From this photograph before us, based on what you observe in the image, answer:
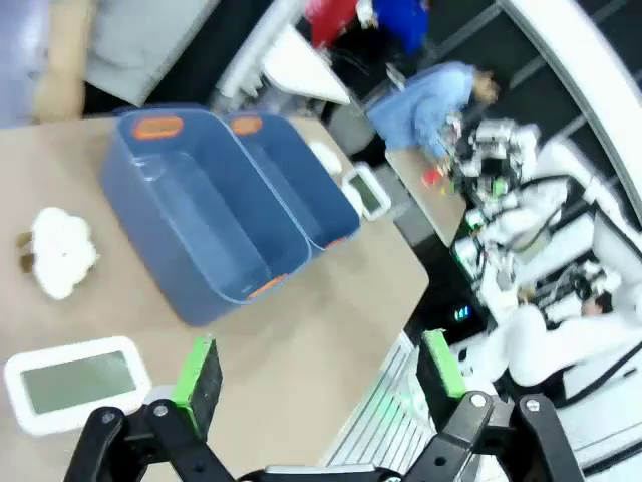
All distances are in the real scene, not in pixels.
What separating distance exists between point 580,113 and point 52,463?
4123 mm

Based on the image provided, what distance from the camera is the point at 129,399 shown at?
277mm

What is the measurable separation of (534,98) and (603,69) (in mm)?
877

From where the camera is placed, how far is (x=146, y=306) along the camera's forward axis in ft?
1.28

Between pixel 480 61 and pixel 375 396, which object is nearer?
pixel 375 396

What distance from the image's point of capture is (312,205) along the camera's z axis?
28.65 inches

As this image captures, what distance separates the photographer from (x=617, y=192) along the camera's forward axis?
9.264 ft

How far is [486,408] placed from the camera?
0.09 m

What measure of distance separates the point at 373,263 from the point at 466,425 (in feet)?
2.44

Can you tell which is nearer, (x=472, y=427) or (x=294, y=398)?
(x=472, y=427)

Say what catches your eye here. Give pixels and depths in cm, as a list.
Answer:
- clock (75, 382): 24.7 cm

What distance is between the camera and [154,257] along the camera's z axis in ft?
1.28

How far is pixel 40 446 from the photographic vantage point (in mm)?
221

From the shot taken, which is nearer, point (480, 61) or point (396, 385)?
point (396, 385)

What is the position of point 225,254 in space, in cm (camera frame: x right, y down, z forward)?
(-13.9, 1.2, 51.8)

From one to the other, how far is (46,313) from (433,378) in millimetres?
364

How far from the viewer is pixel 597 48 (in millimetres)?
2443

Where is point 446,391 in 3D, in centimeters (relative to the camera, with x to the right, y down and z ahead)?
(4.1, 4.7, 10.8)
